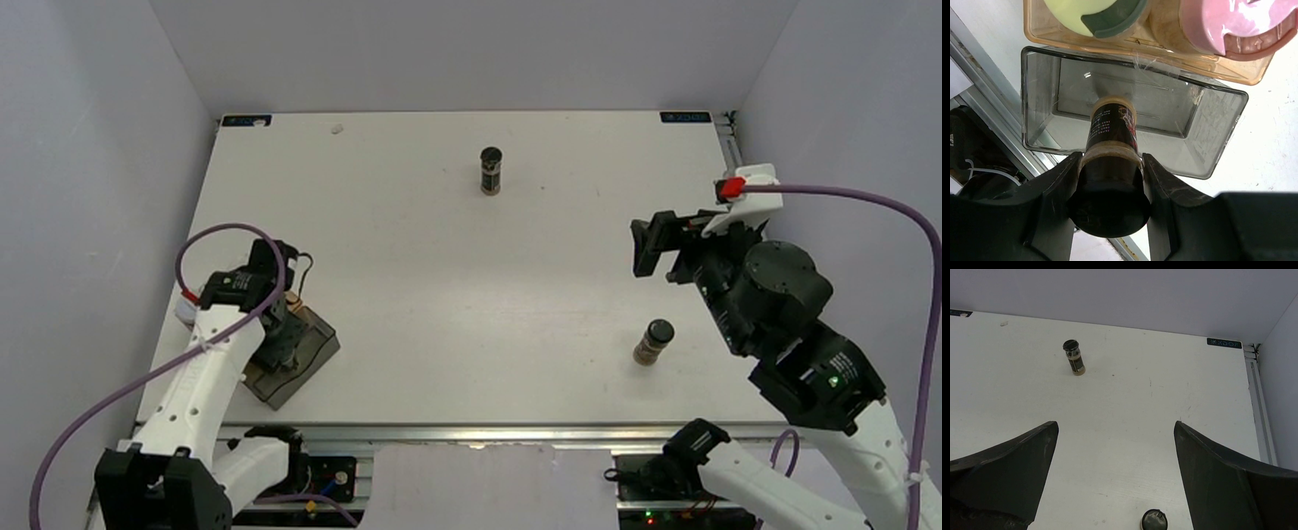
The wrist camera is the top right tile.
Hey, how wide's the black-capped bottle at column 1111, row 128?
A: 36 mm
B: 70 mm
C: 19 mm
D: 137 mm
A: 36 mm
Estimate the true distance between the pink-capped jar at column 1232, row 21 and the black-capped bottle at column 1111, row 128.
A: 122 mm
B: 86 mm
B: 86 mm
